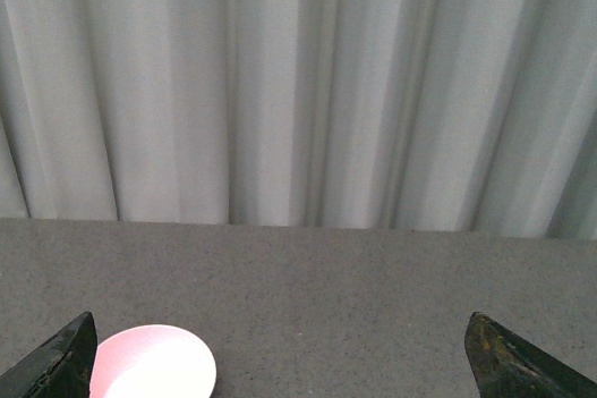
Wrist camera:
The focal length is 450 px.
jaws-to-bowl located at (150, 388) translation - 0.092 m to the left, 0.293 m down and 0.225 m forward.
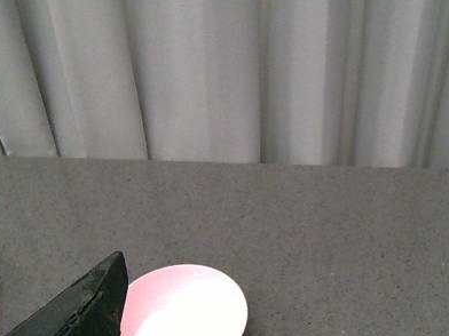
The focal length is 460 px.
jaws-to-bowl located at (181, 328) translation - 0.092 m to the left, 0.293 m down and 0.224 m forward.
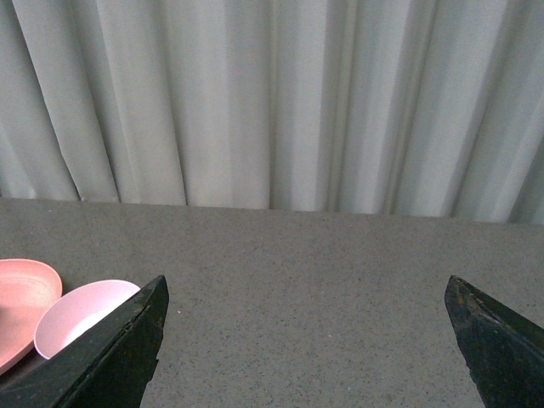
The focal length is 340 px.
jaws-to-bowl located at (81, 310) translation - 0.255 m to the left, 0.261 m down and 0.231 m forward.
